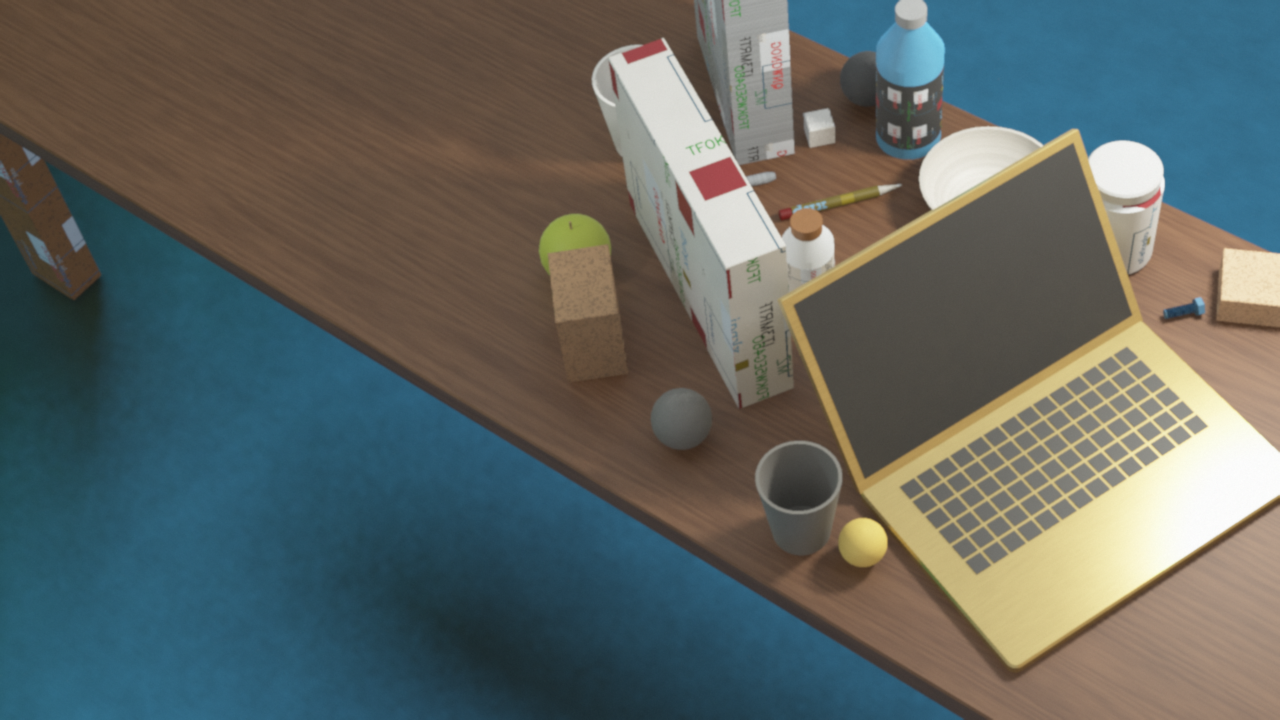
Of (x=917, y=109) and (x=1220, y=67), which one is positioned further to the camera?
(x=1220, y=67)

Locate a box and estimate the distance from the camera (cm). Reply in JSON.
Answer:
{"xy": [703, 222], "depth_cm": 175.3}

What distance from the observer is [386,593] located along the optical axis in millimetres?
2662

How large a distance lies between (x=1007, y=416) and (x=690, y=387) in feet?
0.98

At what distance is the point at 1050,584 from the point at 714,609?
2.976ft

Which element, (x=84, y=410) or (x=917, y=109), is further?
(x=84, y=410)

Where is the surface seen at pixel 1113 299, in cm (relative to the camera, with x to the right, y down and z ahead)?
(44.1, -5.6, 187.8)

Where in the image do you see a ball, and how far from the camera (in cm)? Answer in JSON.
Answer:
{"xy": [860, 78], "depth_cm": 206.0}

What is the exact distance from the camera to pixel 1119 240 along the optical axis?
74.52 inches

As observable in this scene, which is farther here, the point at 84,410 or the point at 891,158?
the point at 84,410

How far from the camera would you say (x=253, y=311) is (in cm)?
296.3

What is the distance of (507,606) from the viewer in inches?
103.66

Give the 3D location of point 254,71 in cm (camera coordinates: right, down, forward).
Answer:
(-42.4, -31.7, 221.7)

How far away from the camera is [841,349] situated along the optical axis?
1.77 meters

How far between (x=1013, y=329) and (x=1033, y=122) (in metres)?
1.27

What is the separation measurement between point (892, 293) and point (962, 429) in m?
0.15

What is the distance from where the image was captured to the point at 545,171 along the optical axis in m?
2.09

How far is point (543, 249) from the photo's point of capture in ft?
6.45

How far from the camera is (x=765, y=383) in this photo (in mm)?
1878
